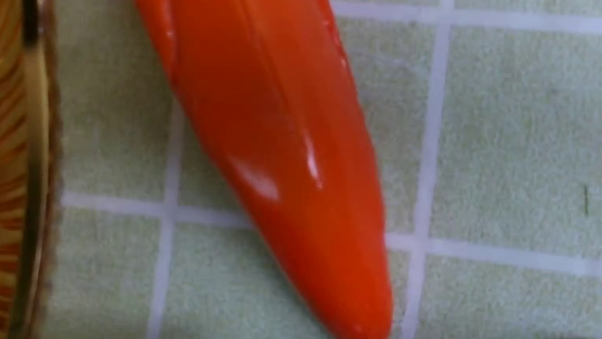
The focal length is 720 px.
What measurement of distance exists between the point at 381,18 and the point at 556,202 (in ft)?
0.14

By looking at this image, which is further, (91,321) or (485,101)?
(91,321)

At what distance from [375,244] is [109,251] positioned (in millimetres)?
54

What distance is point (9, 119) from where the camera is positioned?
0.460ft

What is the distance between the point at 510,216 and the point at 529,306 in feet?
0.05

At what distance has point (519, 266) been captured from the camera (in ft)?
0.39

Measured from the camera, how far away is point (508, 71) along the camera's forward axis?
0.12 m

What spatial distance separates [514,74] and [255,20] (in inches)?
1.79

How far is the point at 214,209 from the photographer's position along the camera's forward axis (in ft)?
0.45

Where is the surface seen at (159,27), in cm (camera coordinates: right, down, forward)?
(-2.0, -2.0, 10.9)

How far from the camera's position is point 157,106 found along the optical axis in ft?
0.46

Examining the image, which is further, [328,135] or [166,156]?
[166,156]

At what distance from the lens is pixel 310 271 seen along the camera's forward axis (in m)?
0.12

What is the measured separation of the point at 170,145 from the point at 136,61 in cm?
1.7

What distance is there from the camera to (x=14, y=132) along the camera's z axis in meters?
0.14

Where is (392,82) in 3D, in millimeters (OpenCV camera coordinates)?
(16, -15, 127)

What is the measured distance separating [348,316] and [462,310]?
0.02 m

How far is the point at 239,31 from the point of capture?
105mm

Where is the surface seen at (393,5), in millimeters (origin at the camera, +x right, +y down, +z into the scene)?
(16, -29, 127)

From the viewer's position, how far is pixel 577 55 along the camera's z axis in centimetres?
11.7
